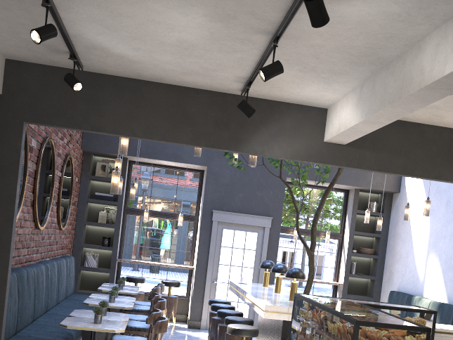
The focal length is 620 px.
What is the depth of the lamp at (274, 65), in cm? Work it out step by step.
Edges: (277, 44), (260, 77)
True size ≈ 22.8 cm
Size in pixels = √((277 - 260)² + (77 - 44)²) = 37 px
Depth = focal length × true size / size in pixels = 620 × 22.8 / 37 = 382.1 cm
